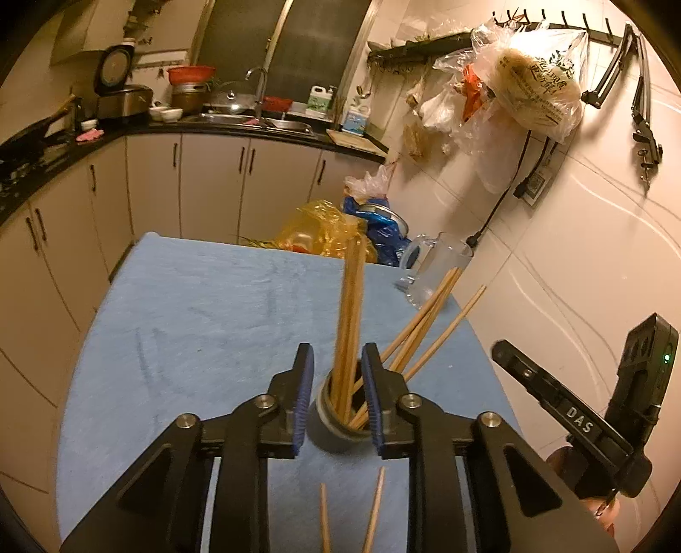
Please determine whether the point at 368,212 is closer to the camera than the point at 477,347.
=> No.
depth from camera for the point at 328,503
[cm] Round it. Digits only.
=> 21
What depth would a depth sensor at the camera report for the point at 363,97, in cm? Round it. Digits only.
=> 136
